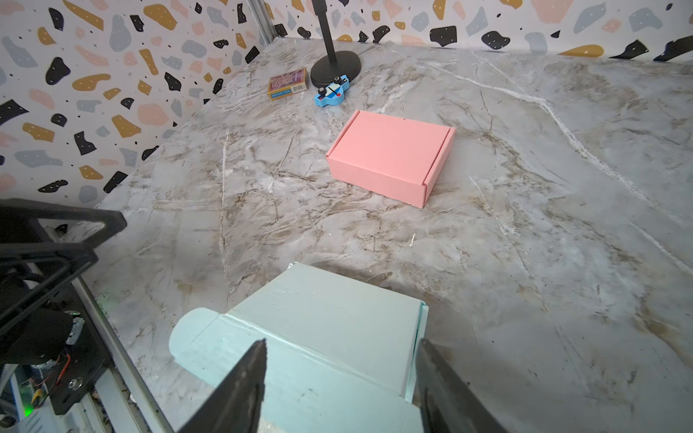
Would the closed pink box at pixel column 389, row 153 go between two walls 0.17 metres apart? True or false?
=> True
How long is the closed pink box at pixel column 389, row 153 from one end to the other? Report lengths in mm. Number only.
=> 158
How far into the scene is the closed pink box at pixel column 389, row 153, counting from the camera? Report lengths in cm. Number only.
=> 33.0
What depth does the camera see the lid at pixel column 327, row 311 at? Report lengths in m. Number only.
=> 0.205
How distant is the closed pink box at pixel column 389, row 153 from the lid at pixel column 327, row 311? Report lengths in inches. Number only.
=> 8.4
